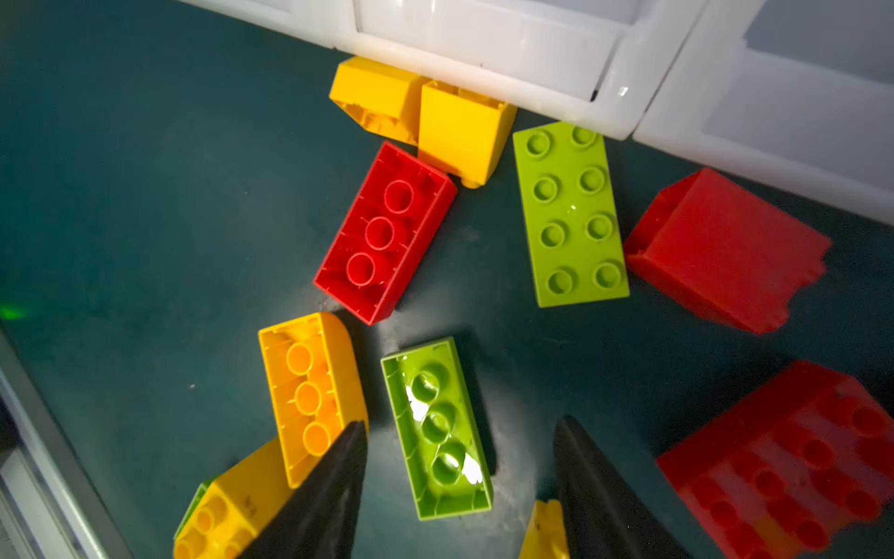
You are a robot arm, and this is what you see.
<question>Which way would a fan aimed from the green brick at 579,266 at the yellow brick at 377,92 push the air, left or right as seen by the camera? Answer in JSON.</question>
<answer>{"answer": "left"}</answer>
<question>Seen from the reverse side of a transparent slide of this photo, which side of the yellow brick at 377,92 is the green brick at 579,266 on: right or left? Answer in JSON.</question>
<answer>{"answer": "left"}</answer>
<question>If the photo were rotated 90 degrees clockwise, which would be further left: the green brick at 579,266 or the yellow brick at 377,92? Answer in JSON.</question>
<answer>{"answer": "the green brick"}</answer>
